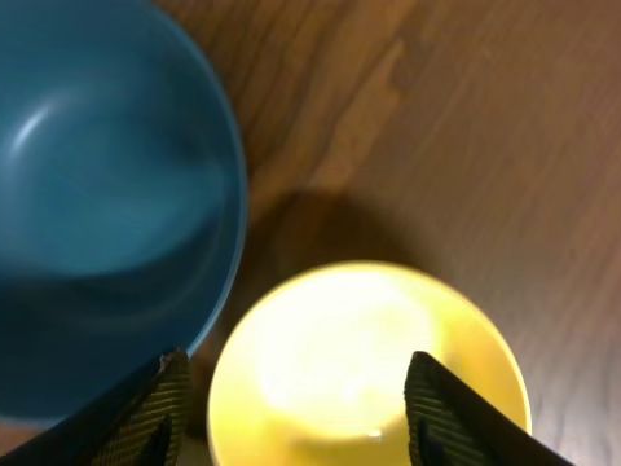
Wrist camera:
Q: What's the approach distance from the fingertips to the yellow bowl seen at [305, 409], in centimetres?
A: 7.6 cm
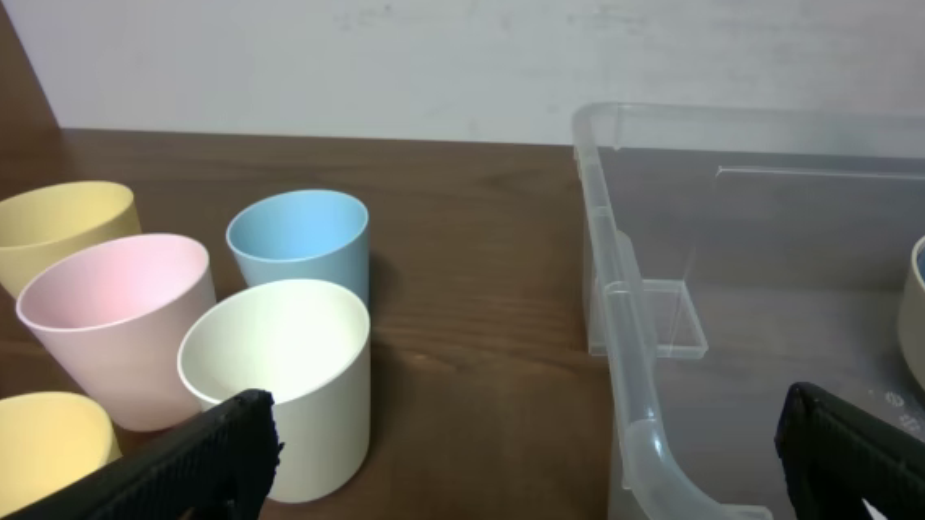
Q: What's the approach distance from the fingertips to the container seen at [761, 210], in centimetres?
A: 25.2 cm
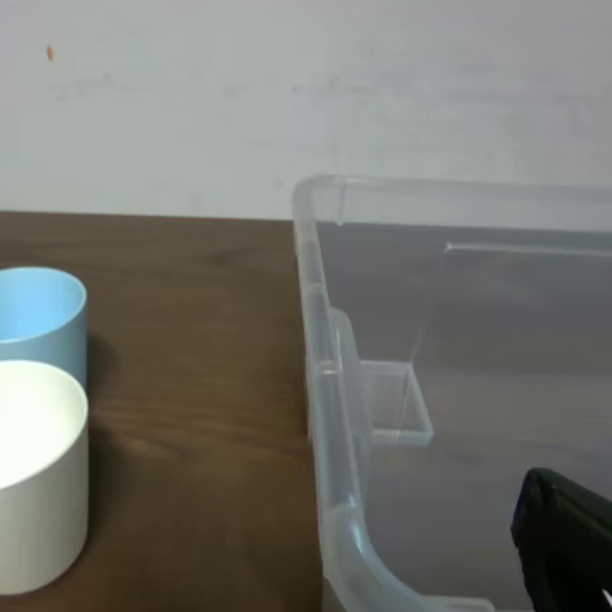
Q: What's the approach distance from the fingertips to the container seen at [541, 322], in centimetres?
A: 25.6 cm
